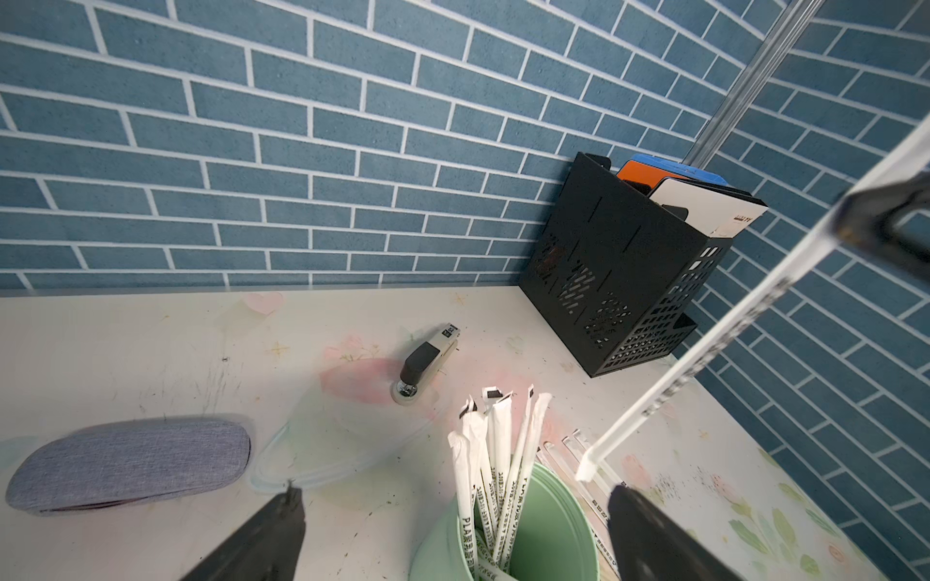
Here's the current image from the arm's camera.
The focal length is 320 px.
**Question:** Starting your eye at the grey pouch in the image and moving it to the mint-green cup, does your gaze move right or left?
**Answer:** right

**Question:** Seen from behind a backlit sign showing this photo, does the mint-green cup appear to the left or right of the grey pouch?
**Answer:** left

